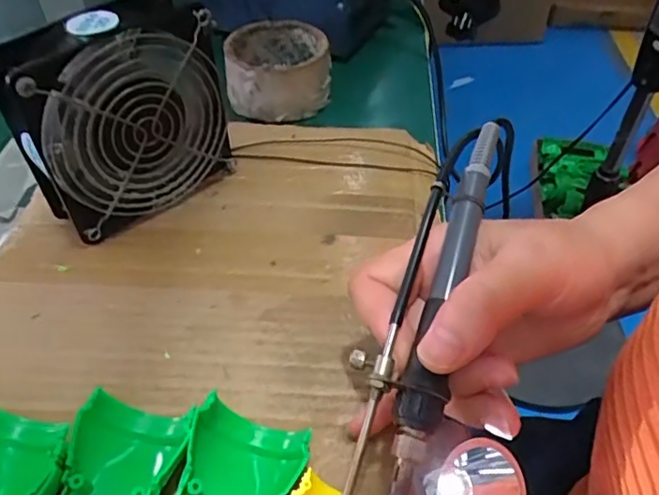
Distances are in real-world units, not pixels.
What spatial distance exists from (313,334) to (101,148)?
0.537 ft

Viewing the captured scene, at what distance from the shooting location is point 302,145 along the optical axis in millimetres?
436

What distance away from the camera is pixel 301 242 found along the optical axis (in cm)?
37.1

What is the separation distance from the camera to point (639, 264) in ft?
0.929

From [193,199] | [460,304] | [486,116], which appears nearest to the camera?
[460,304]

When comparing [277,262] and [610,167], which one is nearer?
[277,262]

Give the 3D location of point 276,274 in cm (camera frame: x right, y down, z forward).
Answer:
(-3.3, 1.6, 35.4)

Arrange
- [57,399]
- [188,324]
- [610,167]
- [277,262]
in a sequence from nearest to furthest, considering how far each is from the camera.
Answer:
[57,399] < [188,324] < [277,262] < [610,167]

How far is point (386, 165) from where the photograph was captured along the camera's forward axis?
42.3 centimetres

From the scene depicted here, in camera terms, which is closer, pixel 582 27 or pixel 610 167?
pixel 610 167

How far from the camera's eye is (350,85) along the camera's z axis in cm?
52.0

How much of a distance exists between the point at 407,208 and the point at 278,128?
0.129m

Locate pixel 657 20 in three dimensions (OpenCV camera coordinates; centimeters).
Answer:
(40.0, -27.7, 70.0)

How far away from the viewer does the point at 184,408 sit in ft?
0.950

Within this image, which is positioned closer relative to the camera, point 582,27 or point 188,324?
point 188,324

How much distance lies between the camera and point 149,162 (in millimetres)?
366

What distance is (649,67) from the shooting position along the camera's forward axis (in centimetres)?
73.7

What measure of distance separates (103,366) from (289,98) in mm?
249

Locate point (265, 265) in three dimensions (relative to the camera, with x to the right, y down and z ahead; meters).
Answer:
(-0.040, 0.011, 0.359)

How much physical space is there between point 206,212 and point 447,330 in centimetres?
22.3

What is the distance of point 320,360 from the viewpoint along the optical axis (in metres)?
0.309

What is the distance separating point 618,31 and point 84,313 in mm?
2183

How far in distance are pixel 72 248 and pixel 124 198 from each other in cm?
4.8
